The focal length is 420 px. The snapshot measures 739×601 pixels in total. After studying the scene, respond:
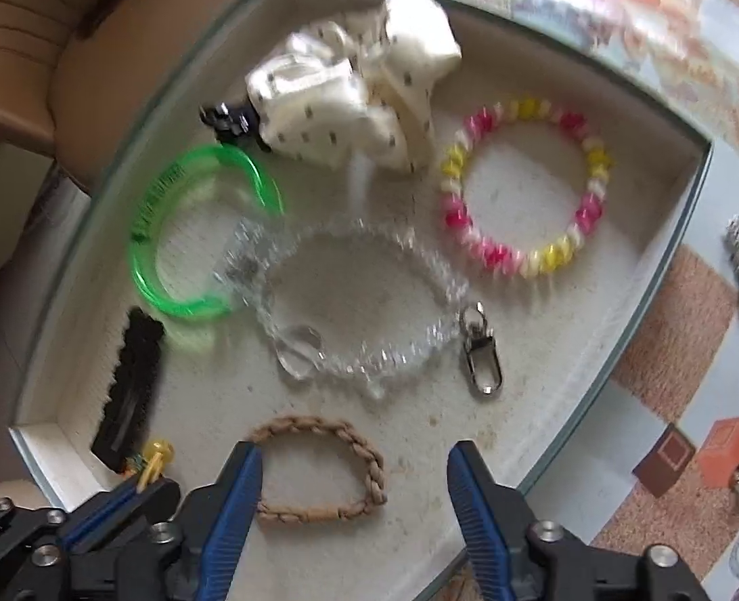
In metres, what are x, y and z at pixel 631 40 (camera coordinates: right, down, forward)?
(0.129, -0.133, 0.146)

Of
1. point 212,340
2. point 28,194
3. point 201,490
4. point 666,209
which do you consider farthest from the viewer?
point 28,194

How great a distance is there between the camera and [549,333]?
0.139 meters

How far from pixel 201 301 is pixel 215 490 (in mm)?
91

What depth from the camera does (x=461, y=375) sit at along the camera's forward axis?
0.474ft

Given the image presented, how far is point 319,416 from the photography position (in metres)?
0.155

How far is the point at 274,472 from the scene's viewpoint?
0.156 metres

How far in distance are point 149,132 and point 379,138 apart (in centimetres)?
12.3

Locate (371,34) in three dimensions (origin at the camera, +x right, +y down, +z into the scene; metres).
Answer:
(0.002, -0.109, 0.145)

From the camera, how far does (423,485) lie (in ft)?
0.468

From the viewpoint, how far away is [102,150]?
39.5 cm

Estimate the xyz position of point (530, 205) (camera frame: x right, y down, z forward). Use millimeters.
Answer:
(60, -36, 145)

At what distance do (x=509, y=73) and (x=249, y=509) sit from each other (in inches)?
7.15

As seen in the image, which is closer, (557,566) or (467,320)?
(557,566)

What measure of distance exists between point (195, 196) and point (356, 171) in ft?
0.261

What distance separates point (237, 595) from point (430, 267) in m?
0.174

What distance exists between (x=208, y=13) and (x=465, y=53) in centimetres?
40.6

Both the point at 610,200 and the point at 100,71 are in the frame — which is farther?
the point at 100,71

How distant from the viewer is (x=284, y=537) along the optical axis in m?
0.153

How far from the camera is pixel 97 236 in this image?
174 mm

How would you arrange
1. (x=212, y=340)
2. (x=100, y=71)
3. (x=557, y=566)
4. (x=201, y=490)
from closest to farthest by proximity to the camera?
(x=557, y=566), (x=201, y=490), (x=212, y=340), (x=100, y=71)

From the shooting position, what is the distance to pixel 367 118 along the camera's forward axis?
0.382 feet

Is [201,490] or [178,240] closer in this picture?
[201,490]
